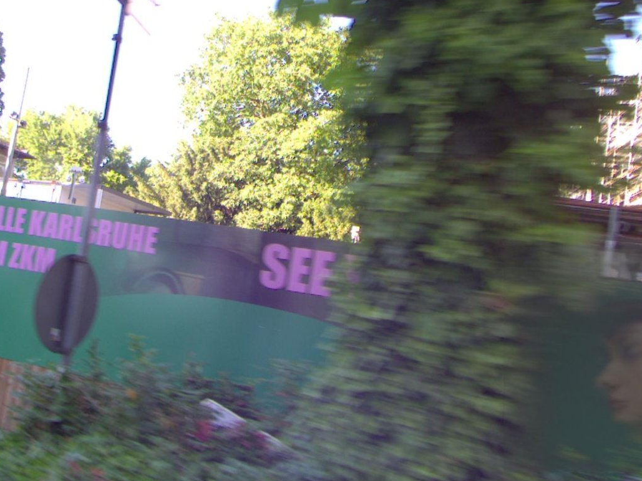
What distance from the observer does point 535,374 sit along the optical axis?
2067 millimetres

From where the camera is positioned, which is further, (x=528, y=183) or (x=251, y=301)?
(x=251, y=301)

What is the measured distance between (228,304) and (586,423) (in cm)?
274

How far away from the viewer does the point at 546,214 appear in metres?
2.14

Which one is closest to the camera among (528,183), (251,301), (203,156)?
(528,183)

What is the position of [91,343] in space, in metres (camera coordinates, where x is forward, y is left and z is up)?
(4.62, 1.81, -0.79)

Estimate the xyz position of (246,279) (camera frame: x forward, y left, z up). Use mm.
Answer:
(5118, 631, -314)

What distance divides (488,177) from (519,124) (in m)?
0.19

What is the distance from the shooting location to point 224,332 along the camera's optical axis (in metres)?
5.07

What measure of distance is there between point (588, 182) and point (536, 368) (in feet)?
1.86

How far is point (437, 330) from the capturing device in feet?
6.55

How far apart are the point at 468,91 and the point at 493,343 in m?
0.77

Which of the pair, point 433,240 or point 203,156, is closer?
point 433,240

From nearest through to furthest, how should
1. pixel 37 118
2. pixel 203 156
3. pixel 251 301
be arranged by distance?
pixel 251 301
pixel 203 156
pixel 37 118

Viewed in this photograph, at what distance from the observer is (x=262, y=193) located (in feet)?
112

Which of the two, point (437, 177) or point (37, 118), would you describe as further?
point (37, 118)

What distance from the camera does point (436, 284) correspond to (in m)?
2.08

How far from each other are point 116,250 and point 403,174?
12.1ft

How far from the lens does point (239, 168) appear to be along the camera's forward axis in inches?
1378

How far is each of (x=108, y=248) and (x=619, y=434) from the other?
4.16 m

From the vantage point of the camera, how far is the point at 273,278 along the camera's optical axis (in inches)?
201

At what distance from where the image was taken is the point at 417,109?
2113mm

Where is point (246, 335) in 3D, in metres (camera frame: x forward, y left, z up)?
(5.05, 0.62, -0.76)
